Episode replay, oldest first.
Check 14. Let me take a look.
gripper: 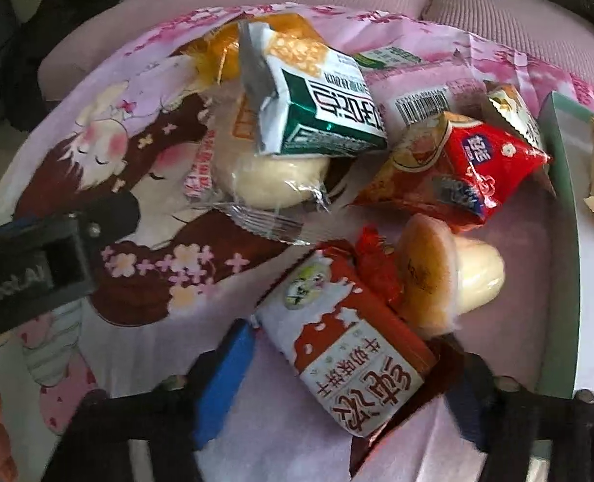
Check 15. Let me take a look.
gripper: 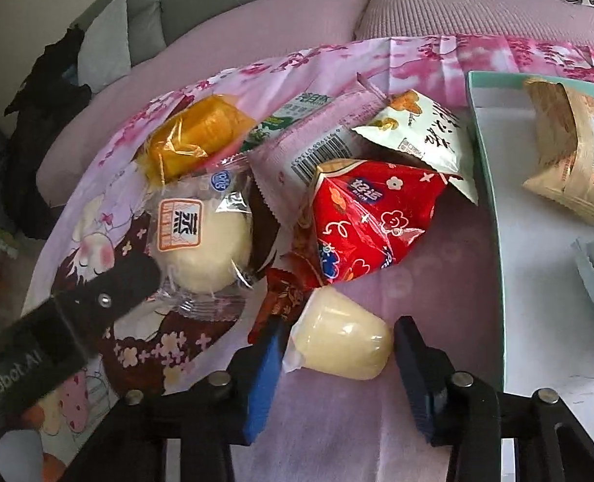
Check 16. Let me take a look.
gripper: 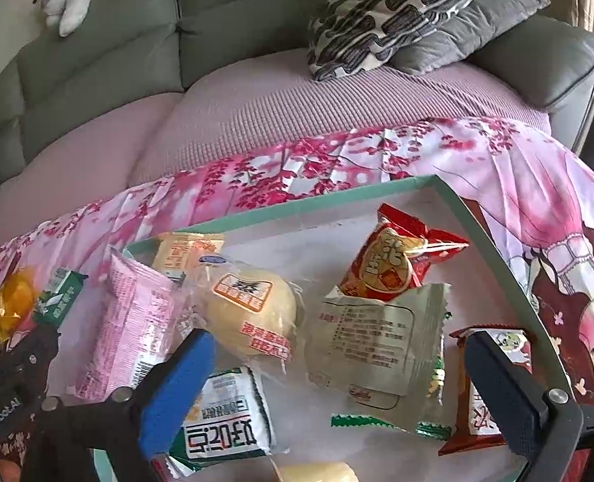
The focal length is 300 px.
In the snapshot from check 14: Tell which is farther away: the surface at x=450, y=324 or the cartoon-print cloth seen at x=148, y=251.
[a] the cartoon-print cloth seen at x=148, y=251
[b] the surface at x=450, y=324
a
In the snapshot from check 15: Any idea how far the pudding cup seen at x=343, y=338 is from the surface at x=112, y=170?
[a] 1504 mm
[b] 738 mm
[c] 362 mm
c
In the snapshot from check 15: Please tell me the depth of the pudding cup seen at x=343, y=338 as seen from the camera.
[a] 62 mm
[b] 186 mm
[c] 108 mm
c
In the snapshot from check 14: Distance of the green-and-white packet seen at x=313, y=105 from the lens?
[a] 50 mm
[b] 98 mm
b
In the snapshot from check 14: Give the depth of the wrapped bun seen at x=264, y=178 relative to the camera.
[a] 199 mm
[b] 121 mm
b
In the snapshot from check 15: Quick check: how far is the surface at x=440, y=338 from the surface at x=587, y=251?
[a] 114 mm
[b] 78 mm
b
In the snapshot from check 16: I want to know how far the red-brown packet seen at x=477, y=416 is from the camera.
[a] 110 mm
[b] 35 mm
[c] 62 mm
a
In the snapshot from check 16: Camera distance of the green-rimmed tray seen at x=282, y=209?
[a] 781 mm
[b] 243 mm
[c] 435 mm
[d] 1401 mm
b
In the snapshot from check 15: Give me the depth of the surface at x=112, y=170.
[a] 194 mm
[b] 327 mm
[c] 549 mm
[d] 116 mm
b
